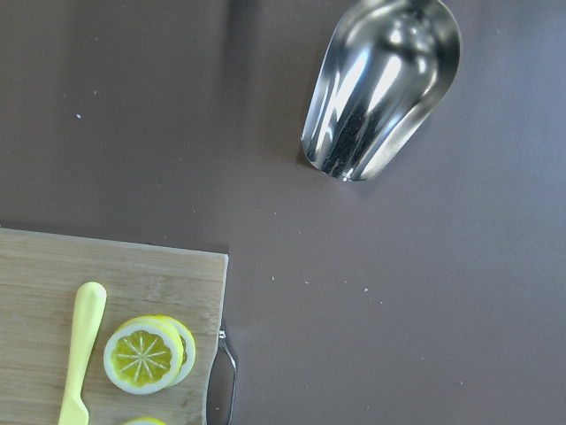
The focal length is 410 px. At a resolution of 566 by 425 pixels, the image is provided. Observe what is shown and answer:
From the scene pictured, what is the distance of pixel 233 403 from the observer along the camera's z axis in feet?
1.149

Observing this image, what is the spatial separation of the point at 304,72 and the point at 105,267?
225 millimetres

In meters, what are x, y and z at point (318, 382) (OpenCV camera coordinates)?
(0.030, 0.148, 0.353)

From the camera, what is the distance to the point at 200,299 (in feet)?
1.078

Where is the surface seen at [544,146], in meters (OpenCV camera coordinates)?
(0.224, -0.056, 0.352)

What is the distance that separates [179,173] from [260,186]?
0.220 ft

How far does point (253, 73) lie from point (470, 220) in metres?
0.223

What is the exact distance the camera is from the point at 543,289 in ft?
1.178

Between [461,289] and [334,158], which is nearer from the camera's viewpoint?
[334,158]

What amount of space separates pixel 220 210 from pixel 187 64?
122 mm

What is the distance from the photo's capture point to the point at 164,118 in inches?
13.16

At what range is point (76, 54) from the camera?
0.328 metres

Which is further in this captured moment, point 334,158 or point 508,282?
point 508,282

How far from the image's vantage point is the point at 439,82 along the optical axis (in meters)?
0.310

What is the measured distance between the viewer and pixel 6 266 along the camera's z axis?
0.318m

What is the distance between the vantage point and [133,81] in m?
0.331

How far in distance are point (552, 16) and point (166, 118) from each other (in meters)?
0.337

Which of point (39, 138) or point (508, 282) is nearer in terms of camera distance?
point (39, 138)

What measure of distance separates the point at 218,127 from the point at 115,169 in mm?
91

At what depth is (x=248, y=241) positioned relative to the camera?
34.4 centimetres

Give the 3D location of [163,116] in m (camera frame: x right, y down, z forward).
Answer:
(-0.099, -0.077, 0.334)
